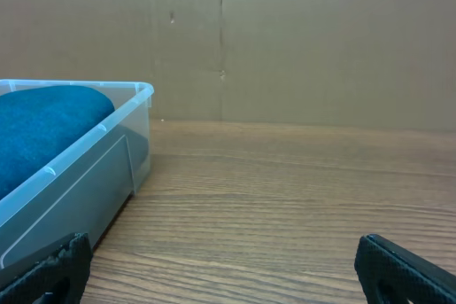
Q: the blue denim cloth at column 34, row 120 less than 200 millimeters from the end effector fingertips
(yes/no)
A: no
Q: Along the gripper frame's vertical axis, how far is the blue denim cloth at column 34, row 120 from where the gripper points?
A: down 34 millimeters
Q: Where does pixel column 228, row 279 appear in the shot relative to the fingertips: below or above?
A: below
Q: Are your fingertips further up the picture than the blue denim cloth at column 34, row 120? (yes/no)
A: no
